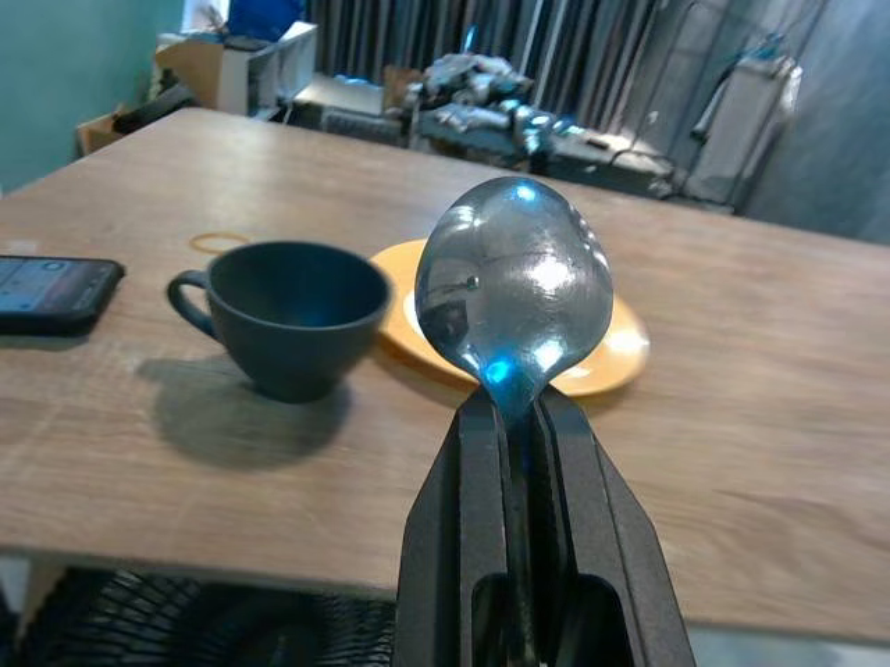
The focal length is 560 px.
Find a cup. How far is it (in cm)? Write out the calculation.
Position in the image: (291, 316)
Endpoints: (233, 248), (354, 365)
Span in pixels = sqrt((354 - 233)^2 + (365 - 248)^2) = 168 px
True span: about 9.4 cm
Depth = focal length * true span / span in pixels = 560 * 9.4 / 168 = 31.3 cm
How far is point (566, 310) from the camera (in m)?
0.115
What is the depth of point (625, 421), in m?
0.359
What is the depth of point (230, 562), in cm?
23.0
